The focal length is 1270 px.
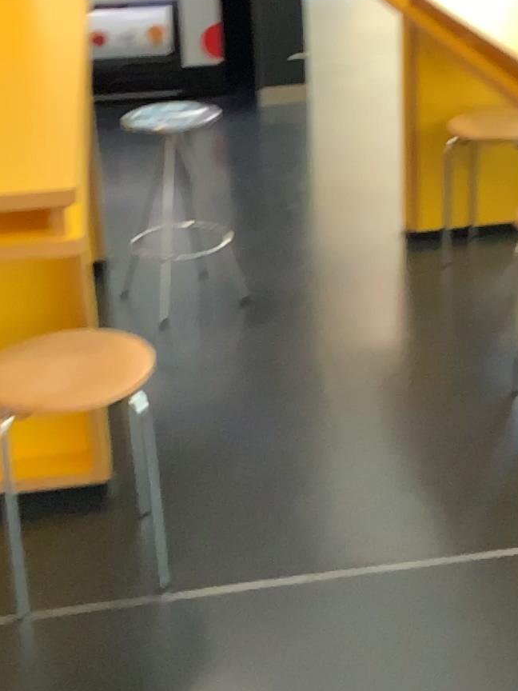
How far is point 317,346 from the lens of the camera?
3.60 metres

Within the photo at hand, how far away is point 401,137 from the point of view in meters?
4.07

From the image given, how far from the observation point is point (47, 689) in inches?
92.9

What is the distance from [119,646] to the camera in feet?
8.05

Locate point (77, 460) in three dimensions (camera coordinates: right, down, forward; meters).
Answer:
(-0.41, 0.26, 2.91)

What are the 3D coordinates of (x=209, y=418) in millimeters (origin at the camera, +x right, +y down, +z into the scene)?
(-124, 183, 3240)

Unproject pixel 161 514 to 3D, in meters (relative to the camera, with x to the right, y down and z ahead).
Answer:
(-0.21, 0.37, 2.85)

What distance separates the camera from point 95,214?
14.9 ft

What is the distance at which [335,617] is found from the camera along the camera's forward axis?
98.4 inches

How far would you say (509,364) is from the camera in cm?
345

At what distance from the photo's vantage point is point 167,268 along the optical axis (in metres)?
4.15

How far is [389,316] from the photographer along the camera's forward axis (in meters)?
3.77
